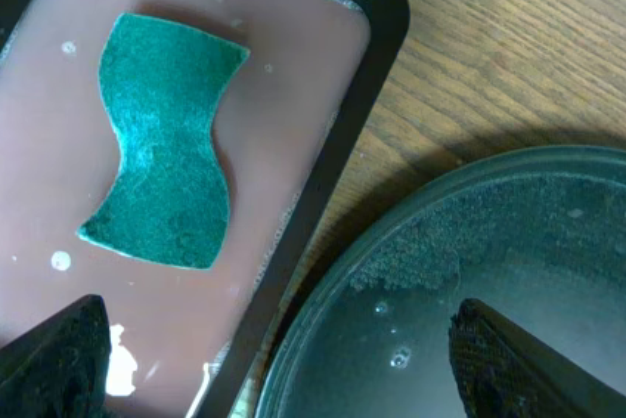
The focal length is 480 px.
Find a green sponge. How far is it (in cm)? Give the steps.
Position in the image: (170, 65)
Edges: (148, 261), (179, 24)
Size in the image = √((179 - 148)² + (261 - 24)²) = 239 px
Real size ≈ 11.2 cm
Distance = focal length · real size / size in the image = 480 · 11.2 / 239 = 22.5 cm
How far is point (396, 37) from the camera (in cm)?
24.1
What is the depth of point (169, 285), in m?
0.255
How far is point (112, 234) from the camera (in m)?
0.223
